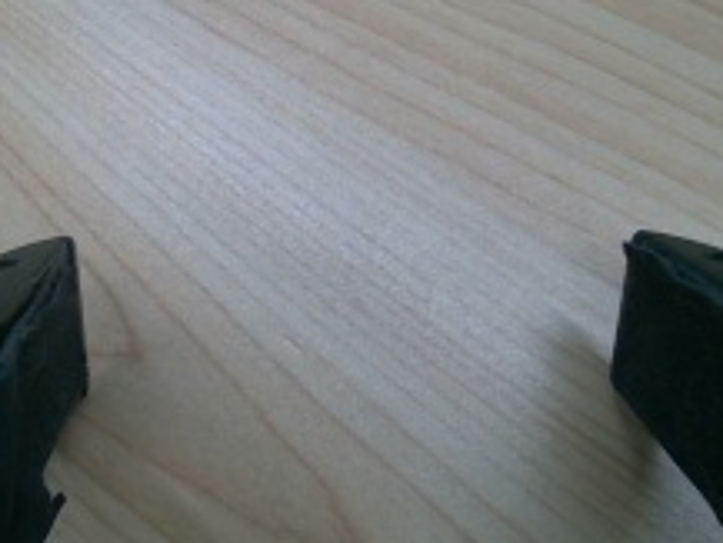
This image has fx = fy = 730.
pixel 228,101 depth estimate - 12.6 centimeters.
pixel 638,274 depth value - 8.8 centimeters.
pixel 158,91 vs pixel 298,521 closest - Pixel 298,521.
